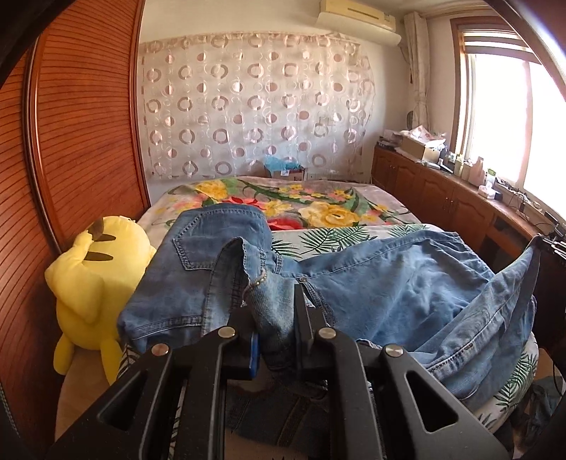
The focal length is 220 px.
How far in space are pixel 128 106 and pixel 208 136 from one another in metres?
1.033

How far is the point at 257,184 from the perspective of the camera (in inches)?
51.55

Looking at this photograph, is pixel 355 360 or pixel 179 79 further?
pixel 179 79

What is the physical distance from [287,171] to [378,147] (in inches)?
39.17

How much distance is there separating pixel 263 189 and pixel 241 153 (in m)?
0.783

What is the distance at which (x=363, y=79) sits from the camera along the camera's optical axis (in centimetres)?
157.9

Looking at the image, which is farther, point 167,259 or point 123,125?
point 123,125

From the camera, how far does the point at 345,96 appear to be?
5.449 feet

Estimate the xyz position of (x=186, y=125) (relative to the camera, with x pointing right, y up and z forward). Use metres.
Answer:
(-0.806, 0.998, 1.643)

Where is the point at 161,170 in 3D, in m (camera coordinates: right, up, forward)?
(-1.104, 0.644, 1.811)

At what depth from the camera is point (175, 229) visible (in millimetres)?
324

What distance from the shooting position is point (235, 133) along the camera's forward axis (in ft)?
5.765

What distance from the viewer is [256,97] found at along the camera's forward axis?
161.5 centimetres

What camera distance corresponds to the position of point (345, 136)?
6.096 ft

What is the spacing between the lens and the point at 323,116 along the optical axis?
1761 millimetres

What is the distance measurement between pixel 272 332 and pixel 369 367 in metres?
0.041

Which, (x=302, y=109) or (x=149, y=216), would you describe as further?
(x=302, y=109)
